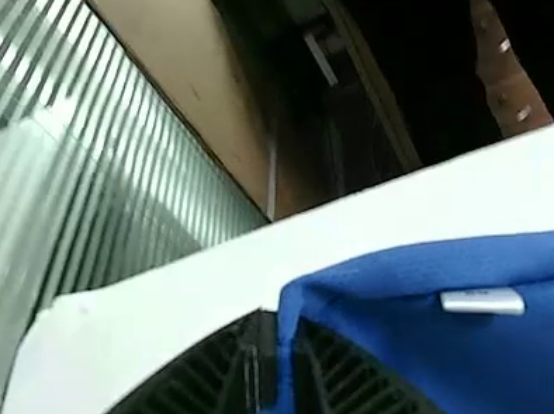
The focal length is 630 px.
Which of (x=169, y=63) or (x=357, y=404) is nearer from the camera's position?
(x=357, y=404)

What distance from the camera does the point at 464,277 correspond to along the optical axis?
0.142 metres

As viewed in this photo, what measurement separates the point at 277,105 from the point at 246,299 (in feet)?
3.804

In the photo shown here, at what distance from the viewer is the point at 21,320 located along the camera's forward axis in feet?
2.491

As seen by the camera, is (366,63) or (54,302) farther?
(366,63)

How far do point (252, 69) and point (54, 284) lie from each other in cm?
95.0

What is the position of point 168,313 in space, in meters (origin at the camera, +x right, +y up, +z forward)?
(-0.106, -0.104, 0.623)

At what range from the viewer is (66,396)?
61.0cm

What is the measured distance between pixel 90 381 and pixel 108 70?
2.083ft

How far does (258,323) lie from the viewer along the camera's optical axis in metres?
0.130

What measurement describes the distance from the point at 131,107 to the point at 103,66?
0.256 ft

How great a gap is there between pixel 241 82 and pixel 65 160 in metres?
0.683

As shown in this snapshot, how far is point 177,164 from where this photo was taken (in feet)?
3.864

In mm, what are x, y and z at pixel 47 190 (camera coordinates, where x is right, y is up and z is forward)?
(-309, 22, 881)

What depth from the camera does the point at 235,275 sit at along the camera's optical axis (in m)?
0.614

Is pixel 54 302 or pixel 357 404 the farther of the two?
pixel 54 302

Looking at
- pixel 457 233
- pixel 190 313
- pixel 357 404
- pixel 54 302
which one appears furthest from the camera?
pixel 54 302

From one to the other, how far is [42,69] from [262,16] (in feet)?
3.179

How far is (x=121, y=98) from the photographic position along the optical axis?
1.100 metres

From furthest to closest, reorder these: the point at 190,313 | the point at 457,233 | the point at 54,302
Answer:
the point at 54,302 → the point at 190,313 → the point at 457,233

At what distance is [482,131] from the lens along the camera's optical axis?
3.880 feet

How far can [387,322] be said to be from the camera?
148 millimetres

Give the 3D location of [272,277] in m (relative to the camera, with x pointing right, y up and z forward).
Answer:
(-0.005, -0.066, 0.590)
